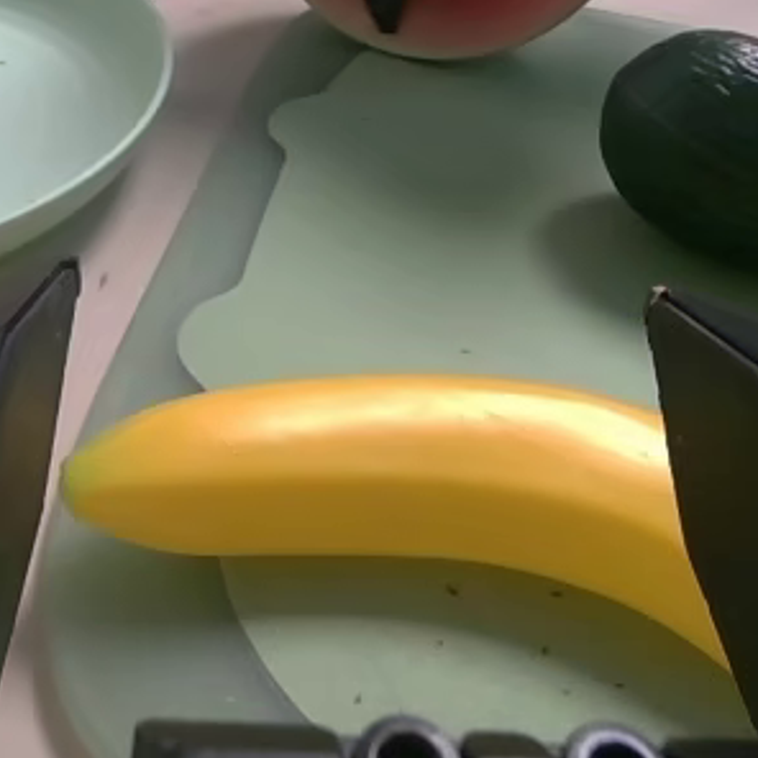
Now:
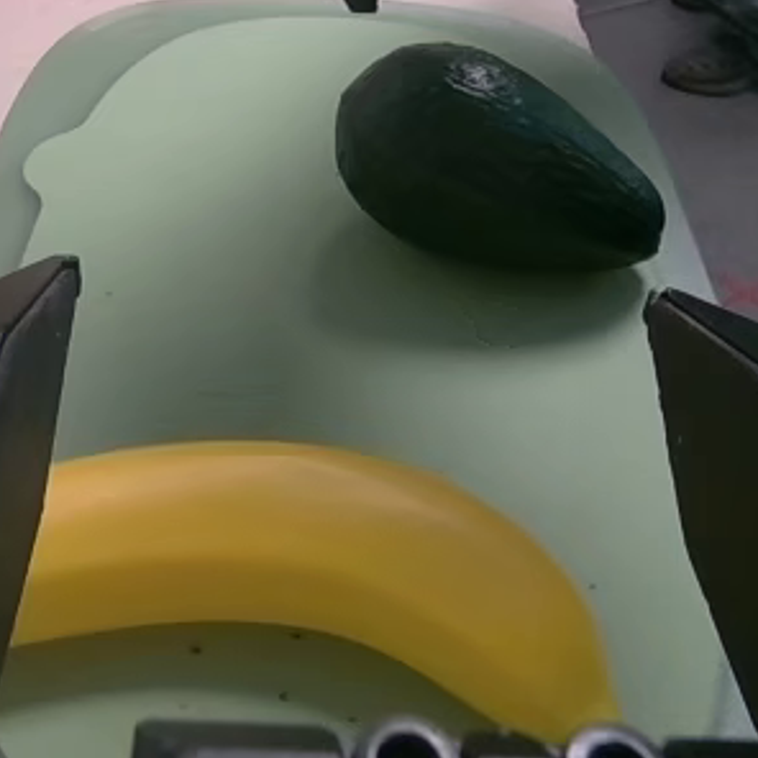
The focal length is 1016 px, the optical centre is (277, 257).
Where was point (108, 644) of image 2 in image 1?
[359, 571]
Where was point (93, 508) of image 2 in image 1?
[374, 422]
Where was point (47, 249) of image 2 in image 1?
[292, 198]
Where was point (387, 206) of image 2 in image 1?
[655, 188]
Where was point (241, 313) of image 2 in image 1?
[488, 281]
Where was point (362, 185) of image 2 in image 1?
[628, 165]
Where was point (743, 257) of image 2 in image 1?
out of view
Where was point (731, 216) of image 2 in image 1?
out of view
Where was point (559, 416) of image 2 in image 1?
out of view
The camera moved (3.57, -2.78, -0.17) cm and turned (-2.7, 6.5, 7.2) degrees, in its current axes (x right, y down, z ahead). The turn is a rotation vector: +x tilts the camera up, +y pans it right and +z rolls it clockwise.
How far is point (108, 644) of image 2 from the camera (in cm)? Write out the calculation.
Match in image 1: (359, 571)
Lens distortion: small
With the camera's turn undone = (359, 571) rotated by (2.7, -6.5, -7.2) degrees = (279, 513)
Parallax in x = 279 − 108 = 171 px
Pixels from centre = 279 − 277 = 2 px
Depth = (focal length × move right − pixels from centre × move ahead) ÷ parallax = (1016 × 3.57 − 2 × (-0.17)) ÷ 171 = (3627.12 − (-0.34)) ÷ 171 = 3627.46 ÷ 171 = 21.2 cm
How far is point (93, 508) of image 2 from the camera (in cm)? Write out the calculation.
Match in image 1: (374, 422)
Lens distortion: small
With the camera's turn undone = (374, 422) rotated by (2.7, -6.5, -7.2) degrees = (275, 366)
Parallax in x = 275 − 93 = 182 px
Pixels from centre = 275 − 277 = -2 px
Depth = (focal length × move right − pixels from centre × move ahead) ÷ parallax = (1016 × 3.57 − (-2) × (-0.17)) ÷ 182 = (3627.12 − 0.34) ÷ 182 = 3626.78 ÷ 182 = 19.9 cm
